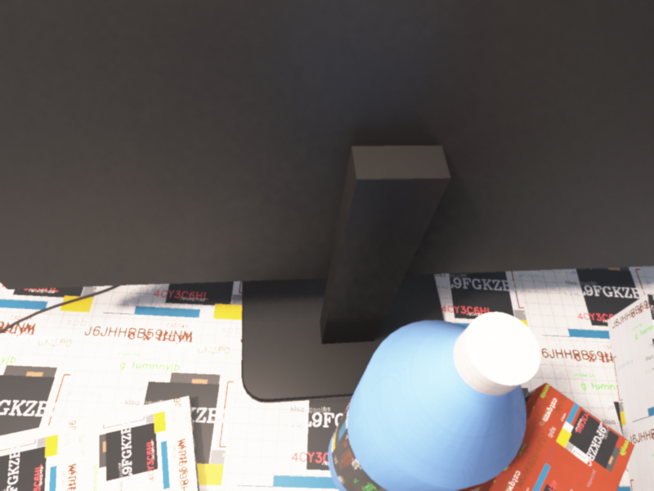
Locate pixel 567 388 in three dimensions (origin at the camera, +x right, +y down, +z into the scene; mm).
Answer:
(254, 151, 508)

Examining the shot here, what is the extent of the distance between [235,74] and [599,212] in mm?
297

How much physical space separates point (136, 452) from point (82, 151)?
288mm

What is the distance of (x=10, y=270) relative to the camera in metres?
0.374

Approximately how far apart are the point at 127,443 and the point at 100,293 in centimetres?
16.5

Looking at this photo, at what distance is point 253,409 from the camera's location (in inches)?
18.52

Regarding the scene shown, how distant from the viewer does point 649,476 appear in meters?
0.439

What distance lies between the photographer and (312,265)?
0.408 metres

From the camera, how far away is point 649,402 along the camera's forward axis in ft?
1.504

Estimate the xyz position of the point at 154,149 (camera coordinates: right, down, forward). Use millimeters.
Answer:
(-99, -55, 274)

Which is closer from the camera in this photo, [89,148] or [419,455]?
[419,455]

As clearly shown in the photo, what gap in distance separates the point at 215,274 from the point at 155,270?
0.048 meters

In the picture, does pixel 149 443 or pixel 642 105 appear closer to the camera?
pixel 642 105

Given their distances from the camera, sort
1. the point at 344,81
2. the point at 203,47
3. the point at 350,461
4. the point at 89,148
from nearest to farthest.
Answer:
the point at 203,47
the point at 344,81
the point at 89,148
the point at 350,461

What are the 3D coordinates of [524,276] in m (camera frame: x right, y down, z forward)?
(0.236, 0.037, 0.576)

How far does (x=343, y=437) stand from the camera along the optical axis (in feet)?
1.113

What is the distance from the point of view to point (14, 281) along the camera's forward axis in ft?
1.275

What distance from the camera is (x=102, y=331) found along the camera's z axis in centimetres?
49.8

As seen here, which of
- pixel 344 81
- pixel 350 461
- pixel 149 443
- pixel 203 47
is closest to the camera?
pixel 203 47

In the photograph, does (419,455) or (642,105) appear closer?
(419,455)

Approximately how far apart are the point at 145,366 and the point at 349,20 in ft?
1.306

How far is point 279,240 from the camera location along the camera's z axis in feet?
1.210

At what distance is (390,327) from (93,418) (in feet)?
0.987
